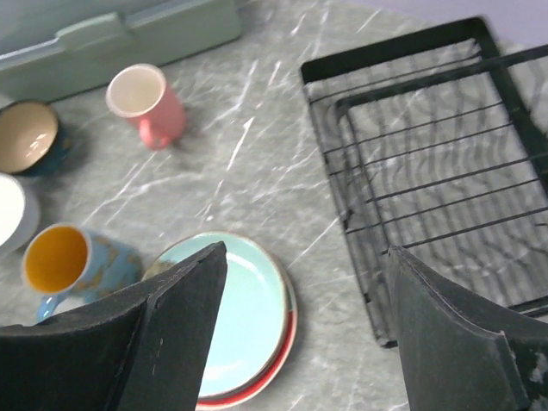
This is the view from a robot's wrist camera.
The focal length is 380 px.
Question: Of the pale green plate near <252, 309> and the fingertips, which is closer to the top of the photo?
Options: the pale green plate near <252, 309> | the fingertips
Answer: the fingertips

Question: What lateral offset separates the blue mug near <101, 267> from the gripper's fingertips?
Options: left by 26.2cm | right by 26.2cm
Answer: left by 26.2cm

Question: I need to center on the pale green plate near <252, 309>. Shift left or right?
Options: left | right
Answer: left

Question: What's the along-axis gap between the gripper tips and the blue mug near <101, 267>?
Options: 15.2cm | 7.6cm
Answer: 15.2cm

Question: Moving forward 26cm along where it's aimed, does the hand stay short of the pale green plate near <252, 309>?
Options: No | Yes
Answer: No

